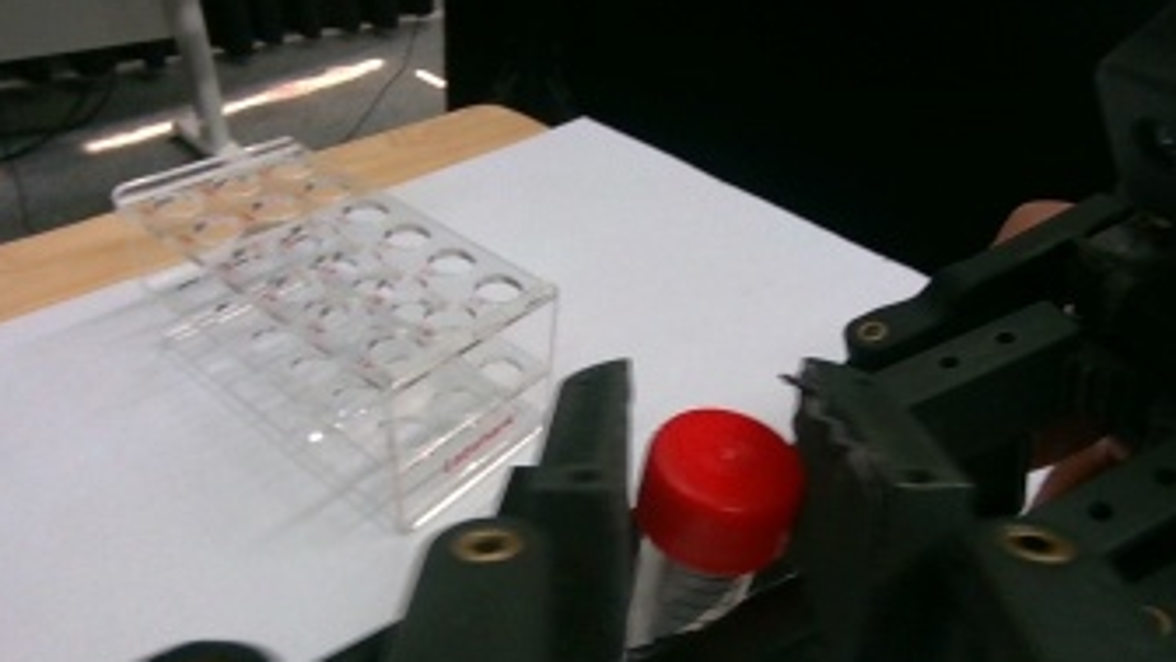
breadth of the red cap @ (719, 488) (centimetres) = 1.9
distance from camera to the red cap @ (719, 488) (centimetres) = 9.2
